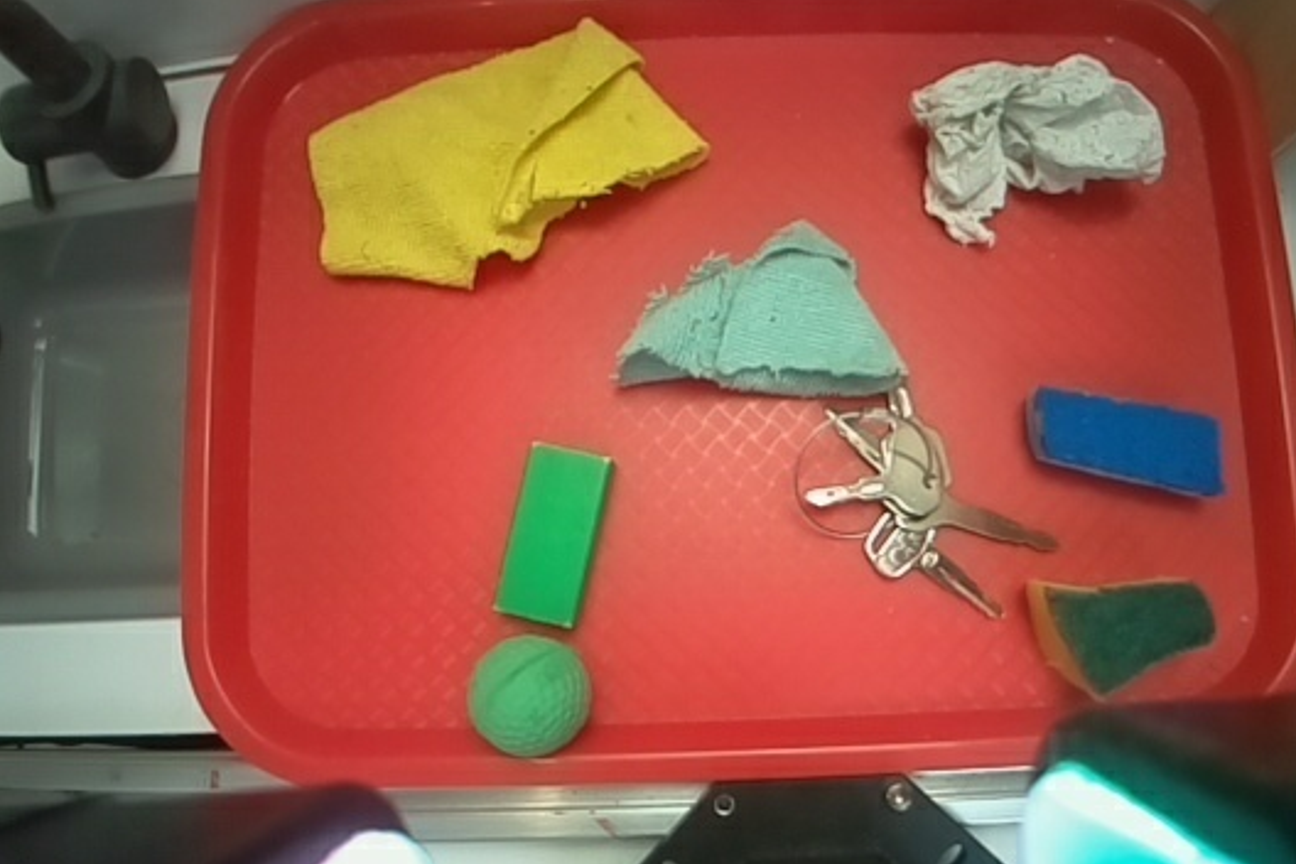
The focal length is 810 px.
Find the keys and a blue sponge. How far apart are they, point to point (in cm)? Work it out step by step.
Keys: pixel (909, 499), depth ≈ 29.3 cm
Blue sponge: pixel (1125, 440), depth ≈ 27.9 cm
Gap in the image plane ≈ 7.6 cm
Depth gap = 29.3 − 27.9 = 1.4 cm
Straight-line distance = √(gap in the image plane² + depth gap²) = √(7.6² + 1.4²) = 7.7 cm
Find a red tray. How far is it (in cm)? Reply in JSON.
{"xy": [241, 438], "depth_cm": 29.3}
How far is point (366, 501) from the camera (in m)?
0.294
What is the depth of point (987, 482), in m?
0.297
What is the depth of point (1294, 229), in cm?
30.8
